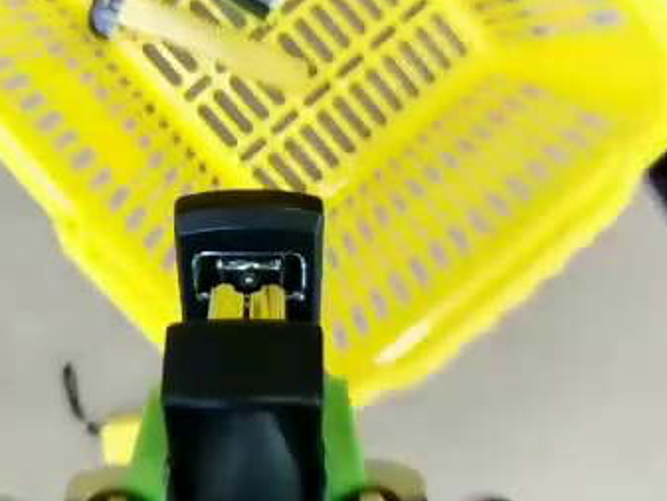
Prompt: How far is it from the black stapler at column 248, row 393 over to the spot at pixel column 547, row 157? Tell me briefly.
Response: Roughly 25 centimetres in a straight line.

Prompt: Find the depth of the black stapler at column 248, row 393. Tell me briefly.
Response: 11 centimetres.

Prompt: Tell me which of the spot at pixel column 377, row 228 and the spot at pixel column 313, row 313 sits nearer to the lens. Tell me briefly.
Response: Going with the spot at pixel column 313, row 313.

Prompt: The spot at pixel column 582, row 40 — depth? Answer in a sentence.
Response: The camera is 34 centimetres from the spot at pixel column 582, row 40.

Prompt: Please give distance of the spot at pixel column 596, row 280 from the spot at pixel column 582, row 40. Tell me briefly.
Response: Approximately 23 centimetres.

